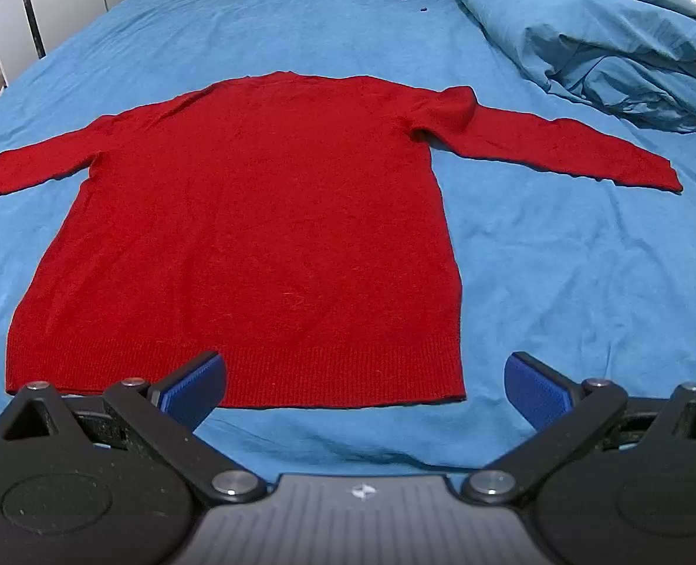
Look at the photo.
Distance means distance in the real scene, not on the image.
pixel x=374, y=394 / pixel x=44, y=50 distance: 1.650 m
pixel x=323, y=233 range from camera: 0.459 m
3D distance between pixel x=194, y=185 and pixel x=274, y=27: 0.756 m
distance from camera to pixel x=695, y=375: 0.316 m
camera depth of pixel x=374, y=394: 0.340 m
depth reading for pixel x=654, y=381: 0.322 m
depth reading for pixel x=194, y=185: 0.508 m
